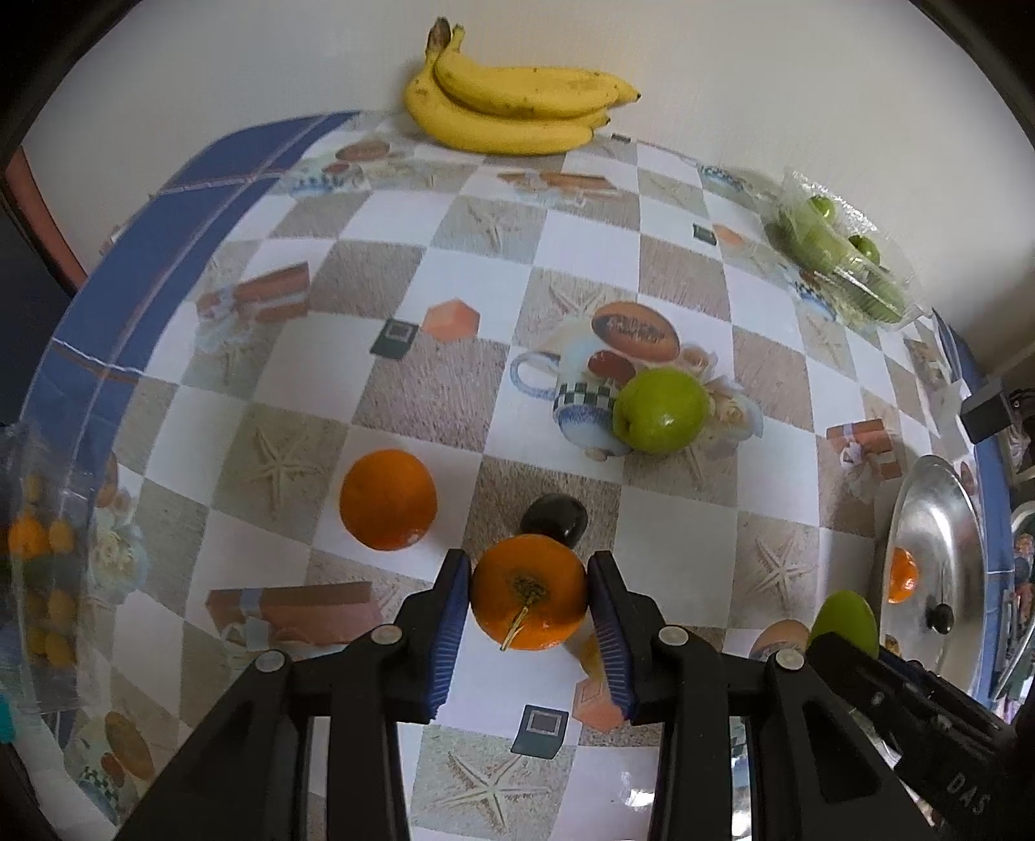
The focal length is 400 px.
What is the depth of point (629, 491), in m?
0.180
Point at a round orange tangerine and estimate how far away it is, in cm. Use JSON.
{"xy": [389, 501], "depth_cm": 13.6}
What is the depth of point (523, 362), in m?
0.196
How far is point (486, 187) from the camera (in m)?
0.243
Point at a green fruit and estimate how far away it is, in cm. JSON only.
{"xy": [663, 407], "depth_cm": 15.9}
